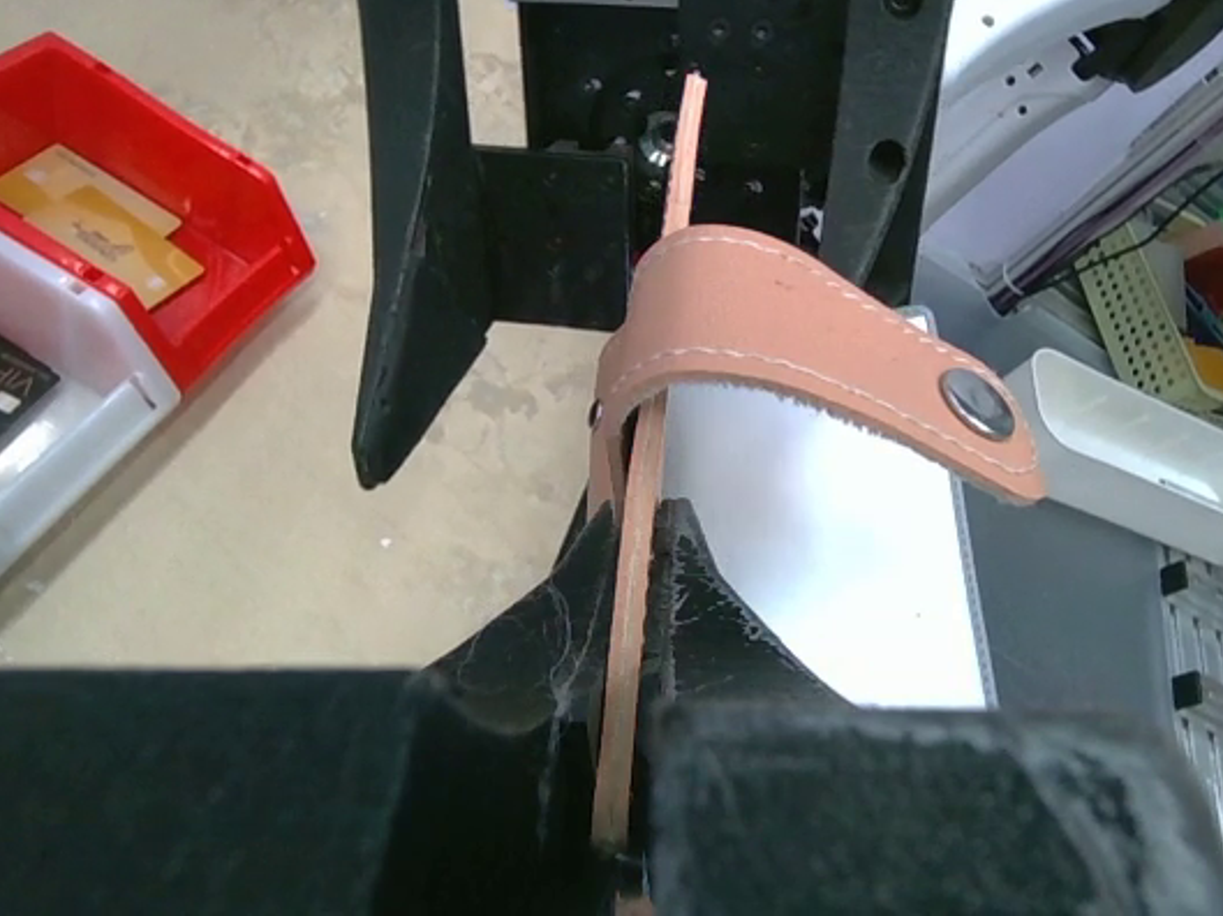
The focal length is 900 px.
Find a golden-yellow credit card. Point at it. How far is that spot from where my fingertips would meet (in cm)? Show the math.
Where the fingertips would meet: pixel (650, 520), depth: about 14.8 cm
Golden-yellow credit card: pixel (84, 220), depth: about 52.5 cm
Forward = object depth - fingertip depth = 52.5 - 14.8 = 37.7 cm
Right of the fingertips: about -35.6 cm
Down from the fingertips: about -11.2 cm
Distance = sqrt(forward^2 + right^2 + down^2) = sqrt(37.7^2 + (-35.6)^2 + (-11.2)^2) = 53.0 cm
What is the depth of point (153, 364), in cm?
45.8
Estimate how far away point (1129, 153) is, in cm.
84.4
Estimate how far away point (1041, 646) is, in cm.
73.0
